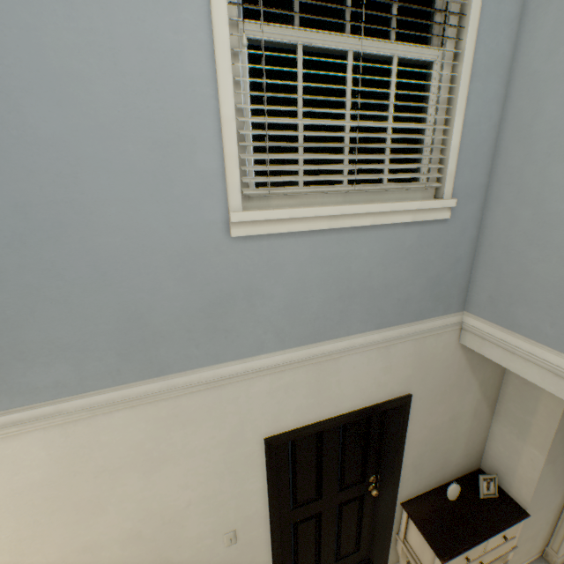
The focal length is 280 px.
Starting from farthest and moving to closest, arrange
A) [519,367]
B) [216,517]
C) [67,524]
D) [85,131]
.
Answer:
[216,517] > [519,367] > [67,524] > [85,131]

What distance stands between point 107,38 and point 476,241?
2146 millimetres

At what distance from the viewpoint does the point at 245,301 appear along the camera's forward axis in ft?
4.73

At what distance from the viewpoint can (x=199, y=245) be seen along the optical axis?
1.29 meters

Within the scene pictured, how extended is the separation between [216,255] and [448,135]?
1.42 metres

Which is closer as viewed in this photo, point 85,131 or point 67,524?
point 85,131

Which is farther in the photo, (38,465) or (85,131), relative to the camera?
(38,465)

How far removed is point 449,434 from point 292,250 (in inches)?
88.9

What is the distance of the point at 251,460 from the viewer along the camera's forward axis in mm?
1773

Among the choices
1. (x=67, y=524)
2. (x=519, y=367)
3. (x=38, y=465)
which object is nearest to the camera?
(x=38, y=465)

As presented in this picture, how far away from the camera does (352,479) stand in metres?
2.42

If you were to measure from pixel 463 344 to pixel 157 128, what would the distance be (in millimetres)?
2295

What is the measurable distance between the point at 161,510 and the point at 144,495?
0.17 meters

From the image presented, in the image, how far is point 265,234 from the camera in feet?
4.50

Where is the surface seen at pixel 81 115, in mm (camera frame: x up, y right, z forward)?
(599, -723, 1017)

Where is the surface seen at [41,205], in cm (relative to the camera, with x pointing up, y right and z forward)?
(29, -90, 106)

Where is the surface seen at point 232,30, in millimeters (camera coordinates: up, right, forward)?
(1011, -200, 1133)

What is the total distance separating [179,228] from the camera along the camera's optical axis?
1236mm

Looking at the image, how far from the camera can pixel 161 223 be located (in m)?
1.21

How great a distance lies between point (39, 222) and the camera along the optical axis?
1069 mm

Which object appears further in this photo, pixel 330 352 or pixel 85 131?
pixel 330 352

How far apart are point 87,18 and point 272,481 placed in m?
2.46

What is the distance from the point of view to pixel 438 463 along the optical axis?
2.50 m
